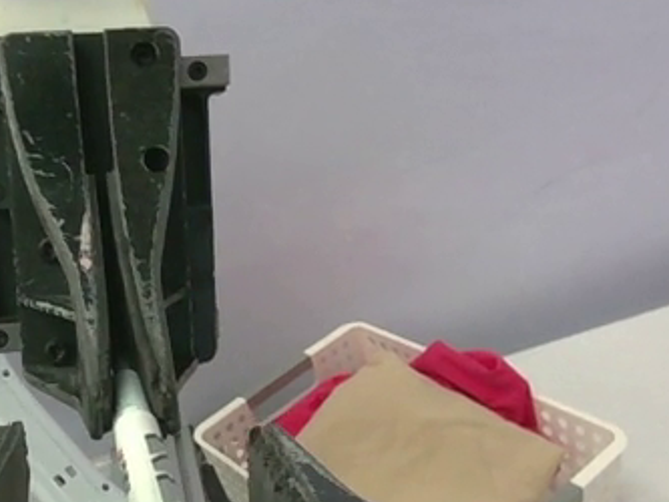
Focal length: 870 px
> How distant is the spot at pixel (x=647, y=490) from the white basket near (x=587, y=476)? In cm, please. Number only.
12
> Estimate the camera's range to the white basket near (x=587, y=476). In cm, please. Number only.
64
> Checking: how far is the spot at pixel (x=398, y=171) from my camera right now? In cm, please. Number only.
86
